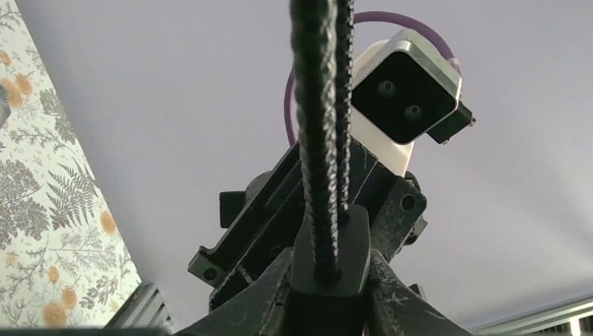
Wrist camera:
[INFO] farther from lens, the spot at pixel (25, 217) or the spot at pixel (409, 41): spot at pixel (25, 217)
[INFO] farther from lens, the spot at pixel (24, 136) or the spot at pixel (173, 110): spot at pixel (173, 110)
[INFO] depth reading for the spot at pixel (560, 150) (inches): 30
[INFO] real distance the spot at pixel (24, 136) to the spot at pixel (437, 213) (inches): 26
